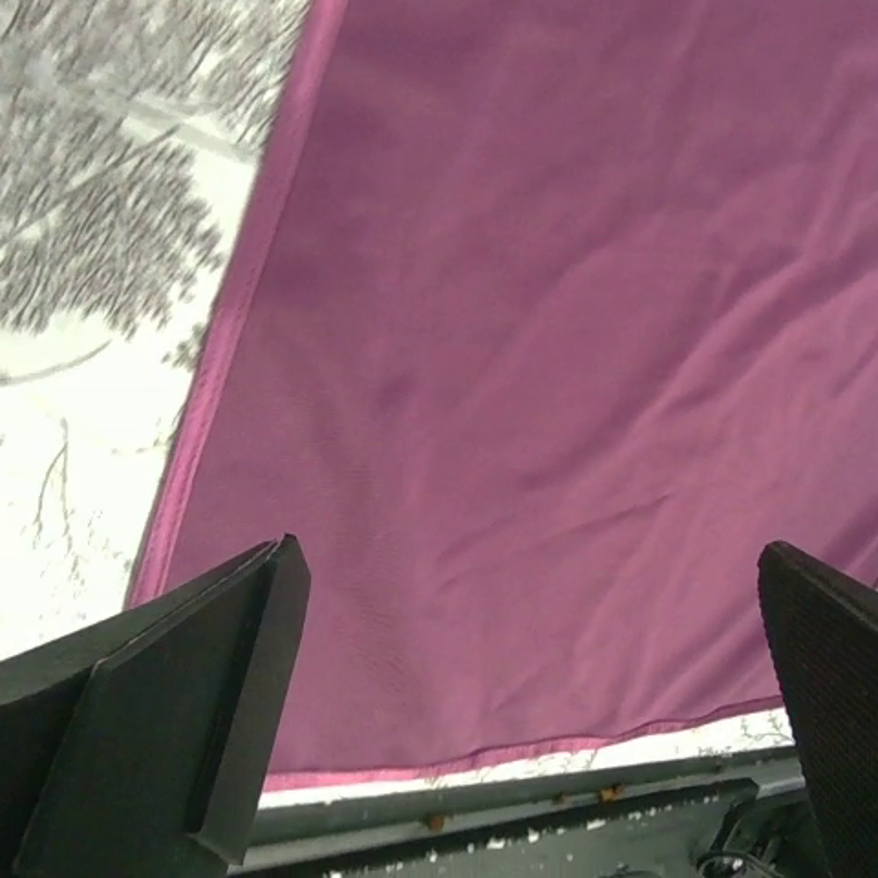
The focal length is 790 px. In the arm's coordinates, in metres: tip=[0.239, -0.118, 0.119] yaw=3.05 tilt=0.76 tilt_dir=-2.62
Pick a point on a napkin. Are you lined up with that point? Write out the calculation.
Napkin: at (637, 330)
Going straight down, the gripper lands at: (295, 374)
Offset right in the picture ≈ 0.137 m
Offset up in the picture ≈ -0.014 m, after correcting for the viewing angle (in raw pixels, the point is above the landing spot)
Picture right, in the arm's axes = (cos(yaw), sin(yaw)) = (cos(3.05), sin(3.05)) = (-0.996, 0.091)
Picture up, in the arm's axes = (-sin(yaw), cos(yaw)) = (-0.091, -0.996)
Move = offset right × picture right + offset up × picture up = 0.137 × (-0.996, 0.091) + (-0.014) × (-0.091, -0.996) = (-0.135, 0.026) m
Target = tip + move = (0.239, -0.118) + (-0.135, 0.026) = (0.104, -0.092) m
Length of the move = √((-0.135)² + 0.026²) = 0.137 m
Lined up (within 0.02 m)? 0.137 ≥ 0.02, so no
